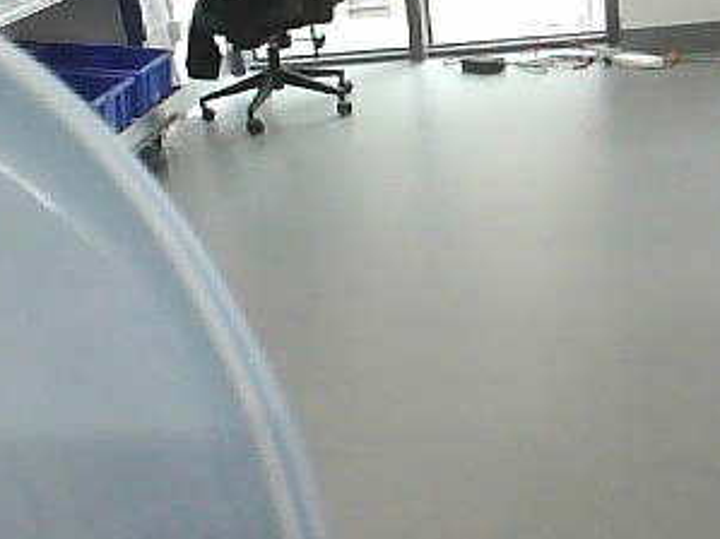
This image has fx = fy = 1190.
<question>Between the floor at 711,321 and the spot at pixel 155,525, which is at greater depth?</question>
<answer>the floor at 711,321</answer>
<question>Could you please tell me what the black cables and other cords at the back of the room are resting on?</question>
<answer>The floor</answer>
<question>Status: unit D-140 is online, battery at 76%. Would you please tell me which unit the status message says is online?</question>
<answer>The status message says unit D-140 is online.</answer>
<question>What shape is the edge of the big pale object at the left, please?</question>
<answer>Its edge is a smooth, rounded curve.</answer>
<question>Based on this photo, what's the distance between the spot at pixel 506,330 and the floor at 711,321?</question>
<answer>41 cm</answer>
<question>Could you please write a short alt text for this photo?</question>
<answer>A pale blue curved object in the foreground partly blocks the view of a room with a grey floor, an office chair and windows.</answer>
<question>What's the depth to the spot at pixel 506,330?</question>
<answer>250 cm</answer>
